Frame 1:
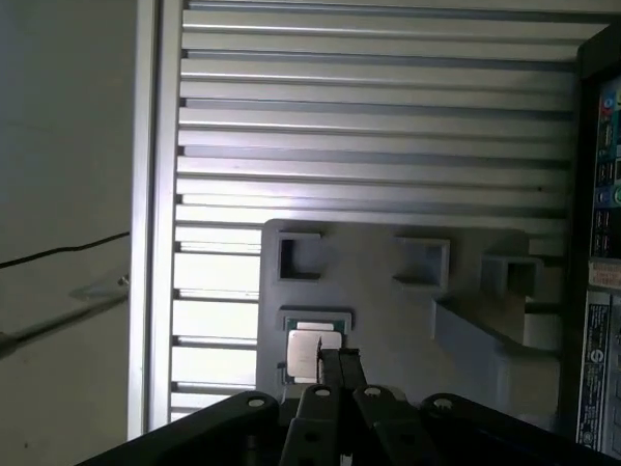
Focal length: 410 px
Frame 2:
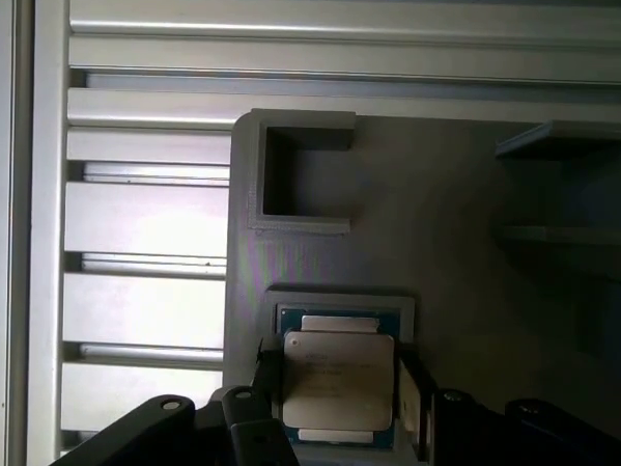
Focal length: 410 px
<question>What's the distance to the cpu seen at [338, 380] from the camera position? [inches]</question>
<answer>Roughly 6.1 in</answer>
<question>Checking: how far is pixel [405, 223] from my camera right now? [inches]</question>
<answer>Roughly 6.6 in</answer>
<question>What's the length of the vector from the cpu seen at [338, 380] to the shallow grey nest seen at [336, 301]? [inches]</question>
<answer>Roughly 1.2 in</answer>
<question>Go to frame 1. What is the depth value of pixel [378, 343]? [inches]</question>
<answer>Roughly 13.2 in</answer>
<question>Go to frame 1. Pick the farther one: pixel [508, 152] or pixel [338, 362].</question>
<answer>Pixel [508, 152]</answer>
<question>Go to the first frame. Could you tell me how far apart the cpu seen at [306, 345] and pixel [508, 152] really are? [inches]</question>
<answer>Roughly 8.9 in</answer>
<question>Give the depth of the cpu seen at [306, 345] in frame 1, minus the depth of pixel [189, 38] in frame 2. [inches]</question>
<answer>5.7 in</answer>
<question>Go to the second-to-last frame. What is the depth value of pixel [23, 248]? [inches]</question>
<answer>Roughly 46.7 in</answer>
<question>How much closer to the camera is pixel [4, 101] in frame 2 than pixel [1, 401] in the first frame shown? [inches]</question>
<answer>40.5 in</answer>
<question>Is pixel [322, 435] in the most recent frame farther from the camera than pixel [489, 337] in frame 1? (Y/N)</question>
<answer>N</answer>
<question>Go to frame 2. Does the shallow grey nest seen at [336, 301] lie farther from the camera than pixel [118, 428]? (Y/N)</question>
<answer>Y</answer>
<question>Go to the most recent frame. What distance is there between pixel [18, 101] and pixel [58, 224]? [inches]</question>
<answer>Roughly 2.2 in</answer>
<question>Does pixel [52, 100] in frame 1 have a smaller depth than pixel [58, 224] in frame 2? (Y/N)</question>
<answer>N</answer>
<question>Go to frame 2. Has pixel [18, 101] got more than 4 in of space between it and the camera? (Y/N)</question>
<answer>Y</answer>
